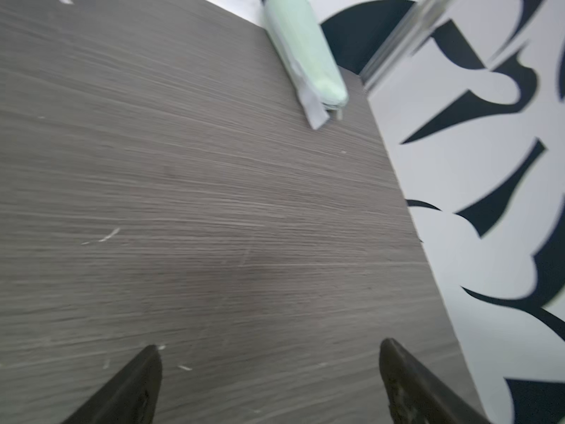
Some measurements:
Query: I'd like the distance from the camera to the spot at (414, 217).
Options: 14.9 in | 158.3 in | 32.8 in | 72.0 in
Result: 14.9 in
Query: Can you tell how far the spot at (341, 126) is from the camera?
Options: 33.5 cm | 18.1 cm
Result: 33.5 cm
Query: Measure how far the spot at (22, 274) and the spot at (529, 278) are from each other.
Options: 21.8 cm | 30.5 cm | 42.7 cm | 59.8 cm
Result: 42.7 cm
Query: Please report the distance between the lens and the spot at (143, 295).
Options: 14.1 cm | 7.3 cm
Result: 14.1 cm
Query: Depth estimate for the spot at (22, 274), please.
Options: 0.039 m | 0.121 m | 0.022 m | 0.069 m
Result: 0.121 m
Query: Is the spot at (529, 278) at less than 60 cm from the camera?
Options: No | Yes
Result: Yes
